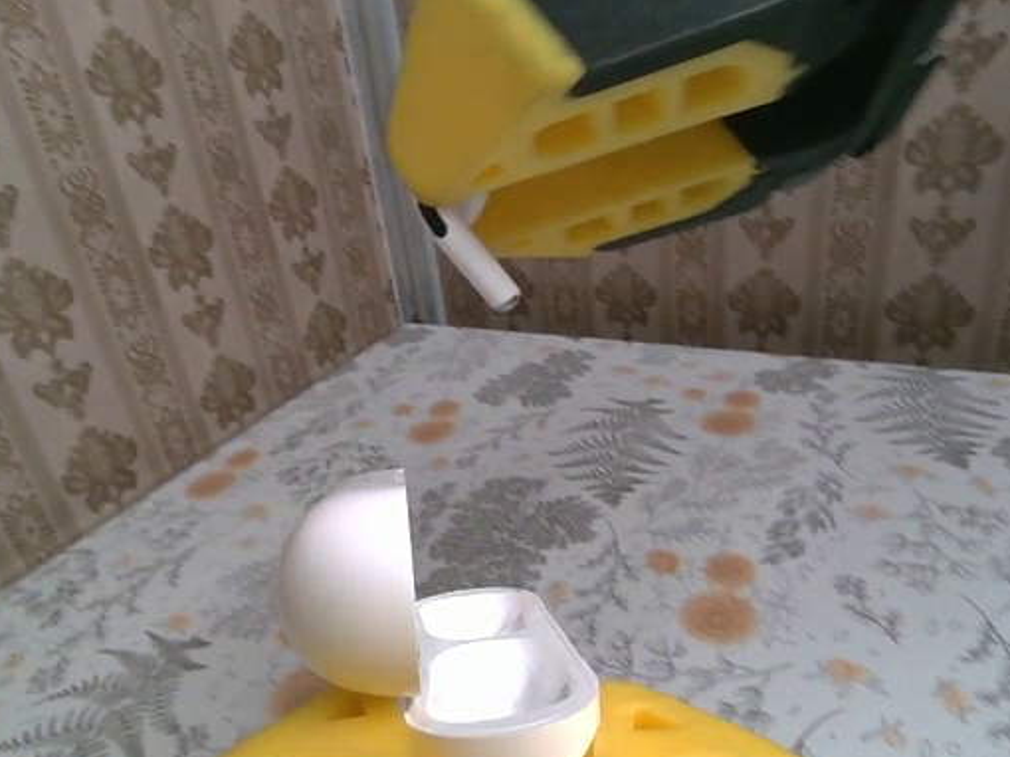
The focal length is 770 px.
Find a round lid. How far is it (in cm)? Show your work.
Pixel: (347, 587)
Edge pixels: (342, 486), (352, 690)
Size in the image = sqrt((352 - 342)**2 + (690 - 486)**2) = 204 px
Actual size ~ 2.0 cm
Distance = focal length * actual size / size in the image = 770 * 2.0 / 204 = 7.5 cm
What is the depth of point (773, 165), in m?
0.149
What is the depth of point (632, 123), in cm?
12.3
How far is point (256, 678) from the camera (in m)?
0.423
